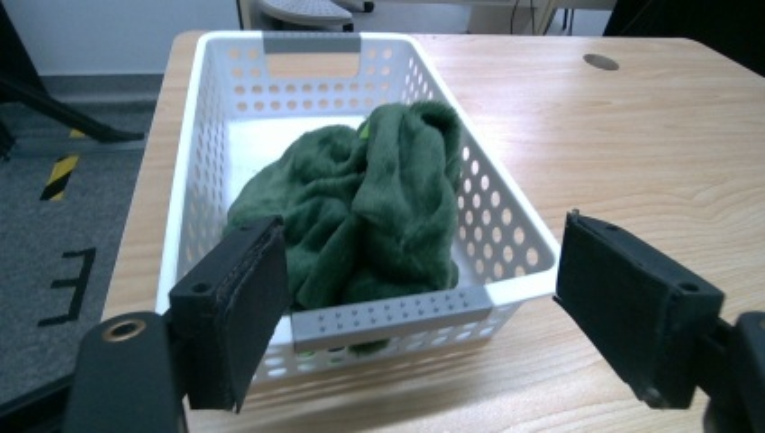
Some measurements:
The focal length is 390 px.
Which way must the grey handle strip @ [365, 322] move to reach the small dark round grommet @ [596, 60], left or right?
[1] right [2] left
[1]

To get the small dark round grommet over to the basket @ [280, 85], would it have to move closer to the camera or farther from the camera?
[1] closer [2] farther
[1]

Which is it in the photo: is the small dark round grommet to the left or to the right of the dark green cloth @ [377, 233]?
[1] left [2] right
[2]

Getting the basket @ [280, 85] to the small dark round grommet means moving it which way on screen, right or left?
[1] left [2] right
[2]

In the camera image, is the basket @ [280, 85] up or down from the grey handle strip?
[1] up [2] down
[1]

